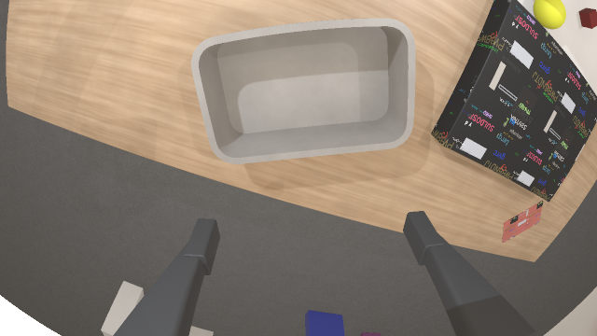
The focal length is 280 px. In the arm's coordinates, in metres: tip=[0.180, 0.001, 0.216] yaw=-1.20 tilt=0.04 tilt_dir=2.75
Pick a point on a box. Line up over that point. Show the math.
Box: at (520, 104)
Spot straight below the gripper: (306, 125)
Gap right in the picture ≈ 0.222 m
Gap up in the picture ≈ 0.042 m
Picture right, in the arm's axes = (cos(yaw), sin(yaw)) = (cos(-1.20), sin(-1.20)) = (0.362, -0.932)
Picture up, in the arm's axes = (-sin(yaw), cos(yaw)) = (0.932, 0.362)
Move = gap right * picture right + gap up * picture up = 0.222 * (0.362, -0.932) + 0.042 * (0.932, 0.362) = (0.120, -0.192) m
New position = tip + move = (0.180, 0.001) + (0.120, -0.192) = (0.300, -0.191) m
Length of the move = sqrt(0.120^2 + (-0.192)^2) = 0.226 m
Lined up before the move (within 0.02 m)? 0.226 >= 0.02, so no
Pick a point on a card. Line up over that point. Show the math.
Card: at (521, 222)
Spot straight below the gripper: (306, 125)
Gap right in the picture ≈ 0.353 m
Gap up in the picture ≈ -0.153 m
Picture right, in the arm's axes = (cos(yaw), sin(yaw)) = (cos(-1.20), sin(-1.20)) = (0.362, -0.932)
Picture up, in the arm's axes = (-sin(yaw), cos(yaw)) = (0.932, 0.362)
Move = gap right * picture right + gap up * picture up = 0.353 * (0.362, -0.932) + (-0.153) * (0.932, 0.362) = (-0.015, -0.384) m
New position = tip + move = (0.180, 0.001) + (-0.015, -0.384) = (0.165, -0.383) m
Length of the move = sqrt((-0.015)^2 + (-0.384)^2) = 0.384 m
Lined up before the move (within 0.02 m)? 0.384 >= 0.02, so no
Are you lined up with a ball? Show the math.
Ball: at (549, 13)
Spot straight below the gripper: (306, 125)
Gap right in the picture ≈ 0.244 m
Gap up in the picture ≈ 0.145 m
Picture right, in the arm's axes = (cos(yaw), sin(yaw)) = (cos(-1.20), sin(-1.20)) = (0.362, -0.932)
Picture up, in the arm's axes = (-sin(yaw), cos(yaw)) = (0.932, 0.362)
Move = gap right * picture right + gap up * picture up = 0.244 * (0.362, -0.932) + 0.145 * (0.932, 0.362) = (0.223, -0.175) m
New position = tip + move = (0.180, 0.001) + (0.223, -0.175) = (0.403, -0.174) m
Length of the move = sqrt(0.223^2 + (-0.175)^2) = 0.283 m
Lined up (within 0.02 m)? 0.283 >= 0.02, so no
